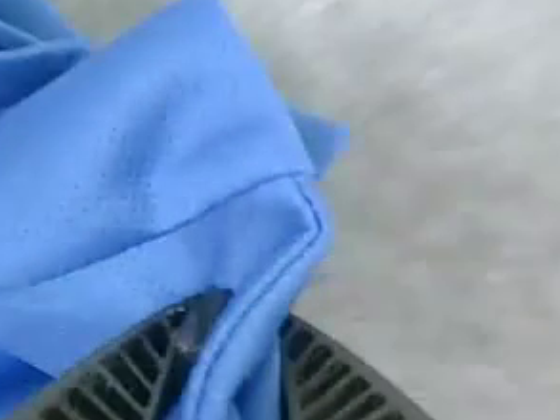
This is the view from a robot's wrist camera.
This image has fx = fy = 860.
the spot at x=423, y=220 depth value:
312 millimeters
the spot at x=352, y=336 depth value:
304 millimeters
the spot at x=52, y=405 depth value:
103 millimeters
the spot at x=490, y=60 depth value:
317 millimeters
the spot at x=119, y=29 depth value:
277 millimeters
